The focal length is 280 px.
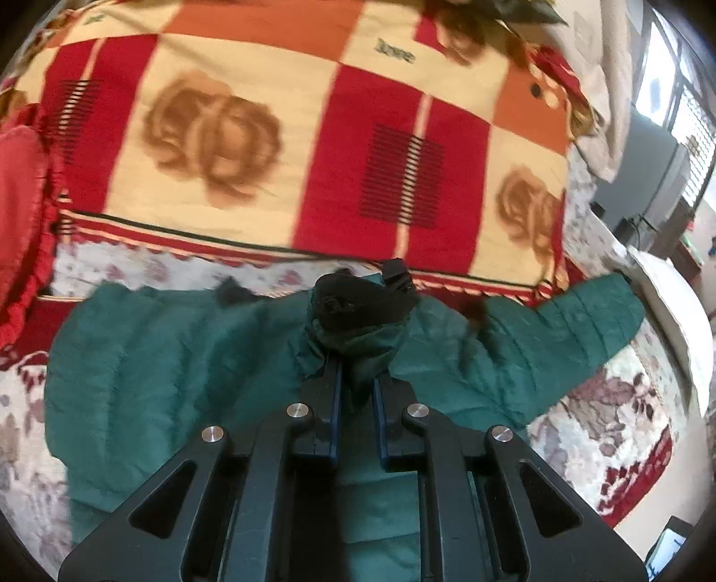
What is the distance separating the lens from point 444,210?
384 millimetres

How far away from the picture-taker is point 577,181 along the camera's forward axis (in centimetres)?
46.8

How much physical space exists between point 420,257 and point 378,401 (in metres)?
0.325

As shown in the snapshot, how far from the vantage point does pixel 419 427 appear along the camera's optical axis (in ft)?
0.230

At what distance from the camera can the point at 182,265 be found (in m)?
0.307

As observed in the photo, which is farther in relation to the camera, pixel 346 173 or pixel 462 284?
pixel 462 284

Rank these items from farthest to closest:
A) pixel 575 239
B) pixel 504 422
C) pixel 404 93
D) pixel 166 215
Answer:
pixel 575 239
pixel 404 93
pixel 166 215
pixel 504 422

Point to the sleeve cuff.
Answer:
[358, 308]

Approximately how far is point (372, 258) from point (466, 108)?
0.957 feet

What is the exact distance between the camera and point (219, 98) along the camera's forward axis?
0.832 ft

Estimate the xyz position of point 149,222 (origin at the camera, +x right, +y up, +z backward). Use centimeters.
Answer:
(-26.2, 9.2, -27.3)

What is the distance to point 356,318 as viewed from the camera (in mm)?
98

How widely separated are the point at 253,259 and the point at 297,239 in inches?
2.40

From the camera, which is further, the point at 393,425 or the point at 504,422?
the point at 504,422

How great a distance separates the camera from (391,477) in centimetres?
18.4

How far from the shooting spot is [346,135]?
31.8 cm

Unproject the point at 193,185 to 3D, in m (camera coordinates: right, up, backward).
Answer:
(-0.200, 0.135, -0.282)

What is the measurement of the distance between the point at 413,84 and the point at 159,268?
43.3cm
